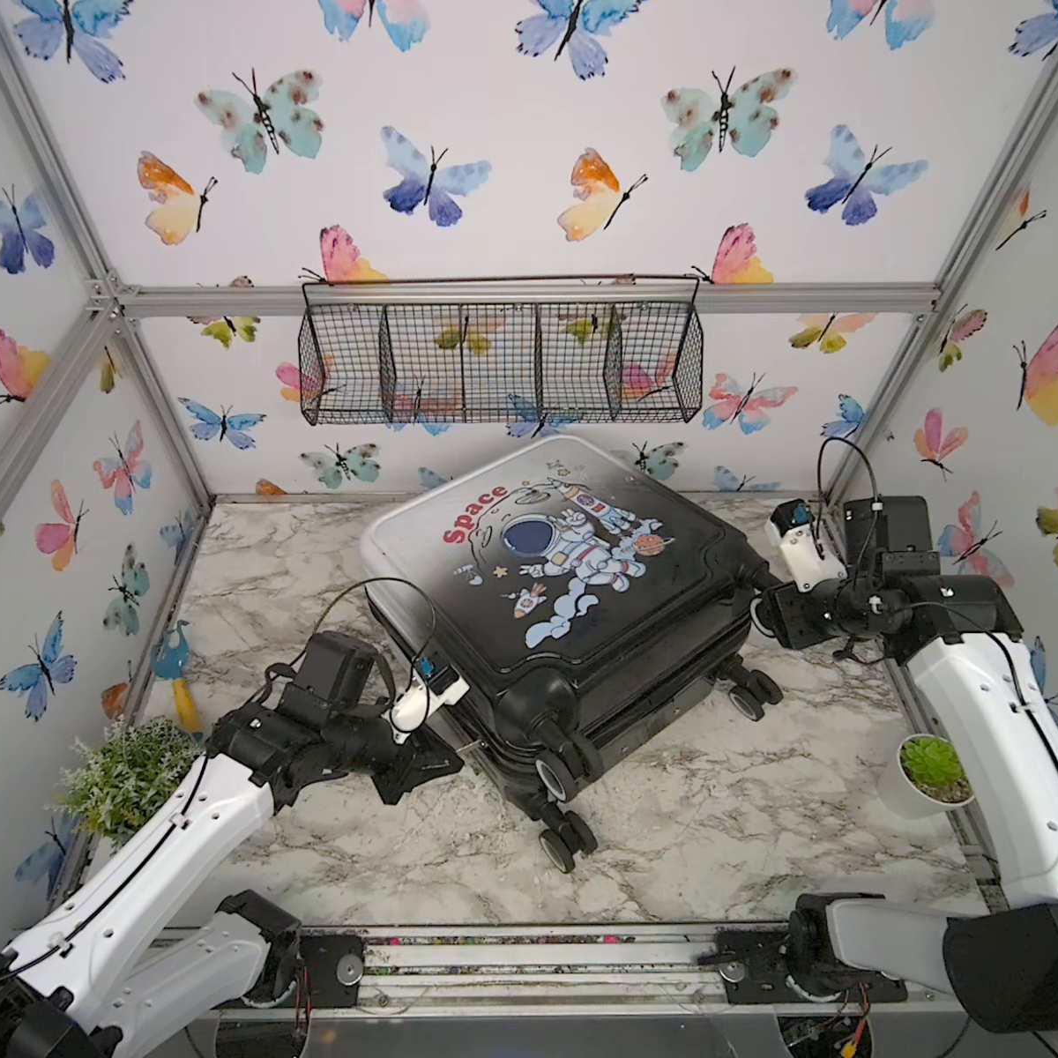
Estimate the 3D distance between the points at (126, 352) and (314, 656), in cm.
67.6
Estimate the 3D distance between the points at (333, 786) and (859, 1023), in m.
0.664
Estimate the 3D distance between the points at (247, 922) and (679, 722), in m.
0.574
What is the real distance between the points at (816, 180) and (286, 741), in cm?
92.0
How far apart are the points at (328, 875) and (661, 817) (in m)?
0.430
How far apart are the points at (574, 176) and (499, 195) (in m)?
0.099
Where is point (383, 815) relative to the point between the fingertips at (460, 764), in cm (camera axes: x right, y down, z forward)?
-10.6, 10.6, 12.8
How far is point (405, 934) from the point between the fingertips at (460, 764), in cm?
22.7
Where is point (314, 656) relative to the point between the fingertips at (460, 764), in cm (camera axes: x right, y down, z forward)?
-12.8, -14.0, -13.4
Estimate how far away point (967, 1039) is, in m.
0.702
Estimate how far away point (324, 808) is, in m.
0.877
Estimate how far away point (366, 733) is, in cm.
65.0
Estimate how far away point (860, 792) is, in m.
0.888
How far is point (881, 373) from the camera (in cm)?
106.3
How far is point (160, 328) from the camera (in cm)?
100.8
